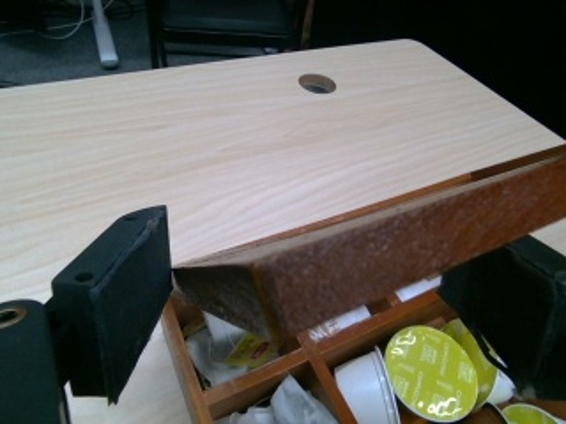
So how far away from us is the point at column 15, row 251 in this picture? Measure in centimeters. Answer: 27.1
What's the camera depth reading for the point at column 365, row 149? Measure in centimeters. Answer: 41.8
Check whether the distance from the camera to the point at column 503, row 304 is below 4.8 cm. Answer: No.
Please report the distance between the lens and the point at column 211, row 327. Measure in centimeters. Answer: 20.7
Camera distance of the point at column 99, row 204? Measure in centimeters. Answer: 31.2
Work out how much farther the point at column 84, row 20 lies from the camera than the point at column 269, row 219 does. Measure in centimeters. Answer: 138.5
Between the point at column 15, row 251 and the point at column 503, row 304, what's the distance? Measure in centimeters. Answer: 30.8
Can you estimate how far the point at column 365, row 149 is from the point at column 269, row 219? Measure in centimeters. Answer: 15.4
